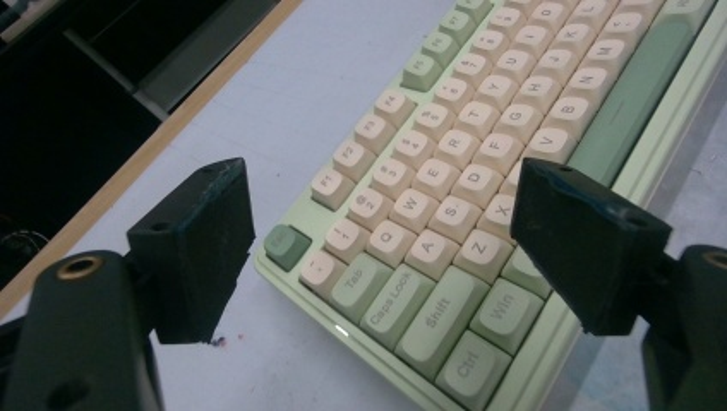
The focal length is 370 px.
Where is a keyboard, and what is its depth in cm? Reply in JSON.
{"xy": [564, 81], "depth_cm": 17.7}
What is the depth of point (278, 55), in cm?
37.4
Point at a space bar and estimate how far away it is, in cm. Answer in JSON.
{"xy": [612, 134], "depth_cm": 14.9}
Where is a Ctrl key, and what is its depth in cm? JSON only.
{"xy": [470, 374], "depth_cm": 12.4}
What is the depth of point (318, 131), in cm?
28.0
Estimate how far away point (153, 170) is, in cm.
35.6
